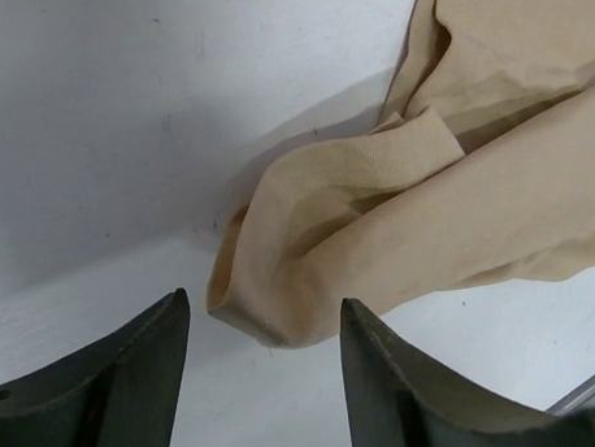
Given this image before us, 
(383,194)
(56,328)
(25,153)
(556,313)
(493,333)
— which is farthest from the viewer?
(556,313)

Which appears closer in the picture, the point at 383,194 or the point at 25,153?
the point at 25,153

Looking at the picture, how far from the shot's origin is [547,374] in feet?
1.243

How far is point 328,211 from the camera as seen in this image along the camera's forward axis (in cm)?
19.6

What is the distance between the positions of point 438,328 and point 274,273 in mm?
133

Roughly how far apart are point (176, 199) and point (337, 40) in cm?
7.9

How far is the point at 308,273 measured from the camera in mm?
191

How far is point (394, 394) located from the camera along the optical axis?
7.9 cm

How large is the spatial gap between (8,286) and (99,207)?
37 mm

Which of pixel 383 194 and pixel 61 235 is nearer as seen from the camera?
pixel 61 235

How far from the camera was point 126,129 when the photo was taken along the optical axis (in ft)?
0.511

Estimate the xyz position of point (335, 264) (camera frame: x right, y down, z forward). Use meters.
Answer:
(0.014, 0.015, 0.189)

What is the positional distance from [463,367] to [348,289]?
0.160 m

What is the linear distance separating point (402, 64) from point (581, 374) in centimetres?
34.0

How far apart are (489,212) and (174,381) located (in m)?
0.148

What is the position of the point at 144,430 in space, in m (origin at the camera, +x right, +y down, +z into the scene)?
(-0.031, 0.042, 0.100)

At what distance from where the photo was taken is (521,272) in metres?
0.273

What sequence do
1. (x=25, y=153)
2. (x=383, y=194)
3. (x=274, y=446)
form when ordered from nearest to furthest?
(x=25, y=153) < (x=383, y=194) < (x=274, y=446)

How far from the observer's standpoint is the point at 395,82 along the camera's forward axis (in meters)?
0.201

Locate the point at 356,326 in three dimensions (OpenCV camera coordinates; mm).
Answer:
(14, 24, 117)

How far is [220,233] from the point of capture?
186 mm

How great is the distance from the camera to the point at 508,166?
215 mm

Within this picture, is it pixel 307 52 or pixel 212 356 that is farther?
pixel 212 356
